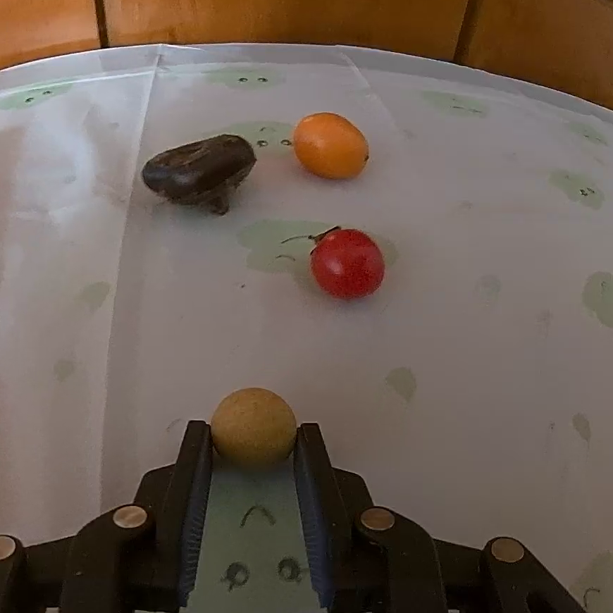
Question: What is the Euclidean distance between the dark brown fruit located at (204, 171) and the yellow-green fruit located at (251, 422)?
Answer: 0.110 m

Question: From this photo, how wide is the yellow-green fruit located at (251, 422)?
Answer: 0.022 m

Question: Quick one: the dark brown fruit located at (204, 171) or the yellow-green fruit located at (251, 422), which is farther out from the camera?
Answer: the dark brown fruit

